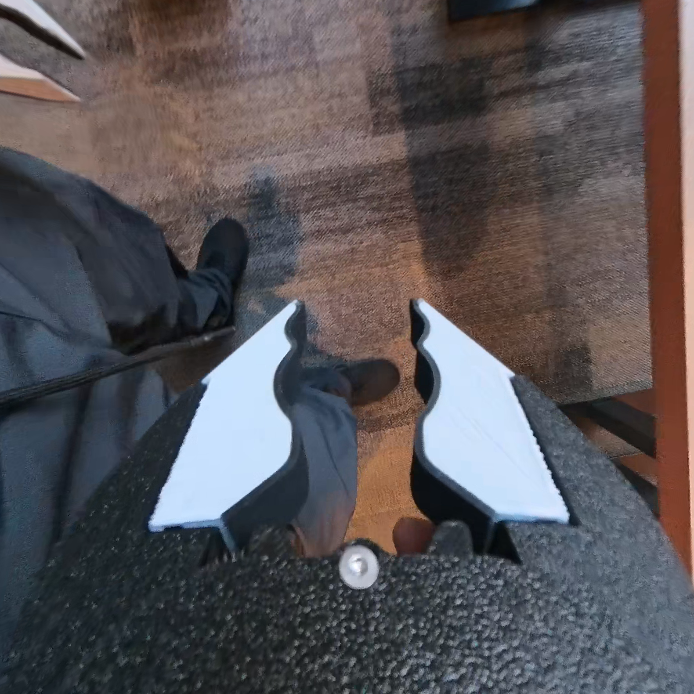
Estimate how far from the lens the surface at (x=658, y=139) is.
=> 24.6cm
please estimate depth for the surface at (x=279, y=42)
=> 81.0cm
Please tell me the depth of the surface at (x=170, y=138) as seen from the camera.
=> 85.5cm
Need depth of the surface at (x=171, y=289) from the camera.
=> 52.9cm
